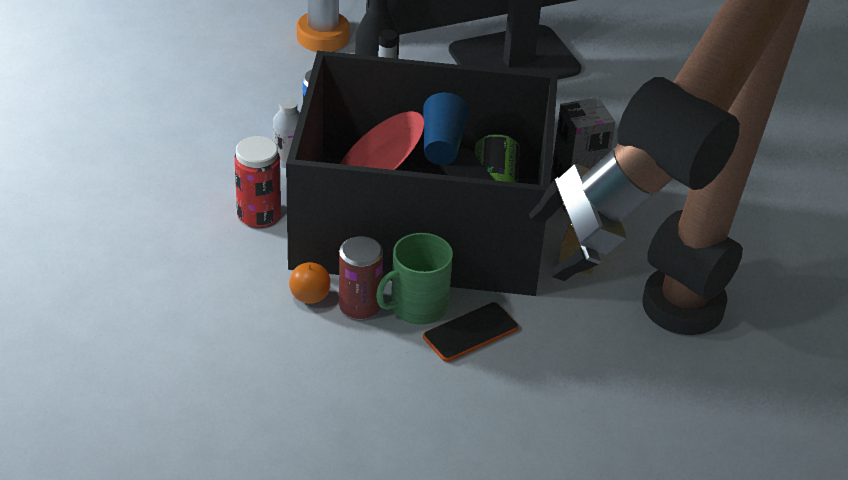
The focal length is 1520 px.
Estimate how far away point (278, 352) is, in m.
2.302
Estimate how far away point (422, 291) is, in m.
2.312
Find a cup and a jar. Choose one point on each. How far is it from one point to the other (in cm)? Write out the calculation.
Cup: pixel (443, 127), depth ≈ 239.1 cm
Jar: pixel (258, 181), depth ≈ 243.7 cm
Offset in the image plane ≈ 30.8 cm
Depth offset = 243.7 − 239.1 = 4.6 cm
Total distance = √(offset in the image plane² + depth offset²) = √(30.8² + 4.6²) = 31.1 cm
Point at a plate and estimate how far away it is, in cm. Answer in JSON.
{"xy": [387, 142], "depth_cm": 250.6}
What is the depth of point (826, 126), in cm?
279.0
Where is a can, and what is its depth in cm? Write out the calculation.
Location: (360, 277)
Edge pixels: (361, 236), (361, 319)
Apparent span = 319 − 236 = 83 px
Actual span ≈ 13.3 cm
Depth = focal length × actual span / apparent span = 1520 × 13.3 / 83 = 243.6 cm
